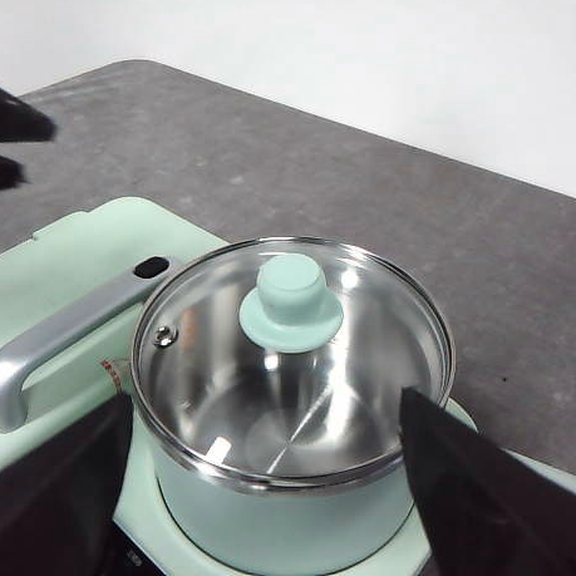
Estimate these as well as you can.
<question>In which direction and by how much should the end effector translate sideways to align with the lid at (331, 315) (cm)? Tell me briefly.</question>
<answer>Just about 3.0 cm to the right.</answer>
<question>Going 30 cm along the direction the fingers point: short of the lid at (331, 315) still?</question>
<answer>no</answer>
